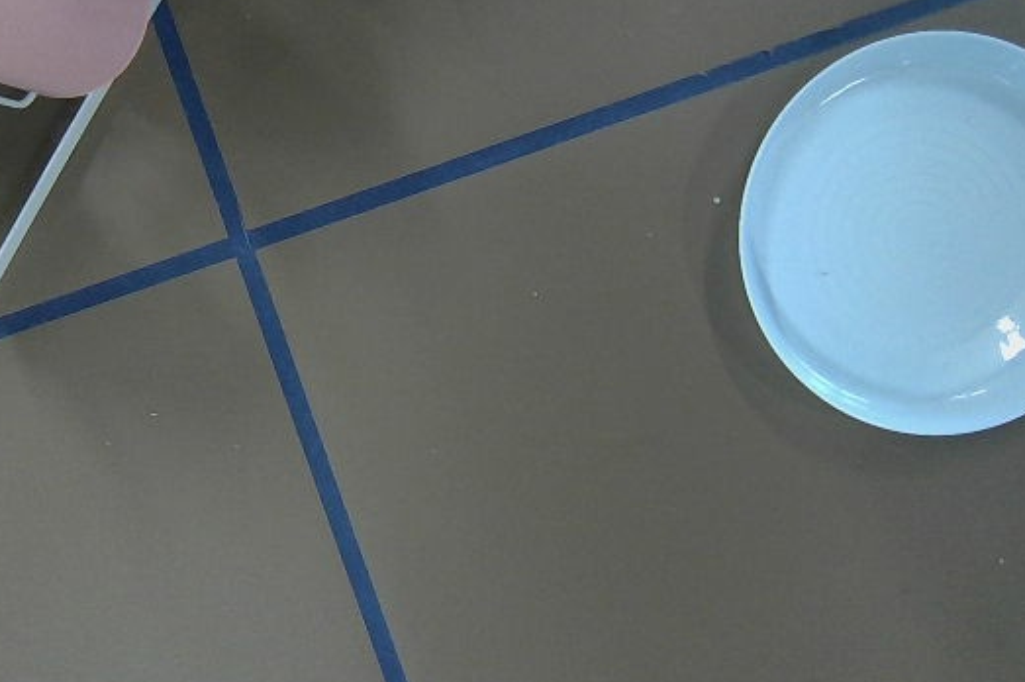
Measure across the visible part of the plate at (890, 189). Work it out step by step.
Real size ≈ 18.1 cm
Edge pixels: (887, 40), (887, 428)
Apparent size = 428 − 40 = 388 px
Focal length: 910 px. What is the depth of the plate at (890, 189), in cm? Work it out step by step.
Distance from the camera = focal length × real size ÷ apparent size = 910 × 18.1 ÷ 388 = 42.5 cm
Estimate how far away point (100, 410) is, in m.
0.44
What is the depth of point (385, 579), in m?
0.44
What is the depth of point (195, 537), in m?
0.44
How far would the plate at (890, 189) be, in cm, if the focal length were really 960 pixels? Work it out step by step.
Distance from the camera = focal length × real size ÷ apparent size = 960 × 18.1 ÷ 388 = 44.8 cm
